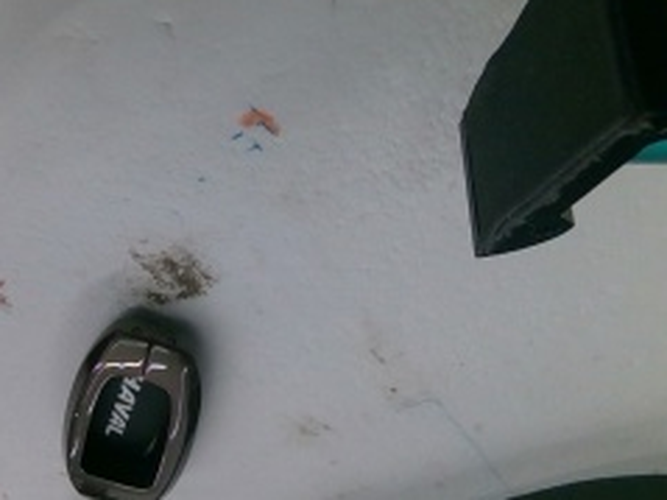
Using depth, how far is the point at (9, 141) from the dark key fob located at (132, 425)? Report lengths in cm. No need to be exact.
10
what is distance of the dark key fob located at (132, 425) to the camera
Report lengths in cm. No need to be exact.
19
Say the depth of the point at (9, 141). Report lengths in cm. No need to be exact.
14
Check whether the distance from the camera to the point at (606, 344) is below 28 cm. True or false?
true
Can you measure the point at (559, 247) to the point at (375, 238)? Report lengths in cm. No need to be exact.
5
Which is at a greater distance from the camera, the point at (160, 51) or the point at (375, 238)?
point at (375, 238)
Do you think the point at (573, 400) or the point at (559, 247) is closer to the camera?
point at (559, 247)
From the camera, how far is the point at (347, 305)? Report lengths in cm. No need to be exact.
17
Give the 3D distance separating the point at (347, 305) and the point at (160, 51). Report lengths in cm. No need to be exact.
8
